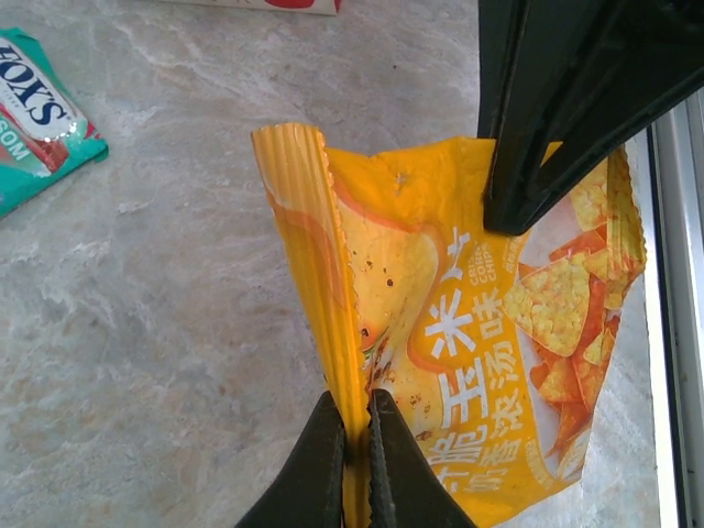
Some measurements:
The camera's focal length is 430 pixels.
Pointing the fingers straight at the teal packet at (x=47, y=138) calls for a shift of 0.206 metres to the left and 0.018 metres up.
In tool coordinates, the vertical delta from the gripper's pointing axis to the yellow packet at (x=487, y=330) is 0.002 metres up.
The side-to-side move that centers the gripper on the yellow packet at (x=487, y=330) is 0.037 metres to the right.
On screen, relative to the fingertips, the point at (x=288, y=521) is lower.
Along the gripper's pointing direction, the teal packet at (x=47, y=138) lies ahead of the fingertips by 0.223 metres.
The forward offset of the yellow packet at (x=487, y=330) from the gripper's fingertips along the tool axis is 0.029 metres.
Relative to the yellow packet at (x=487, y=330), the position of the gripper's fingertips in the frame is lower.
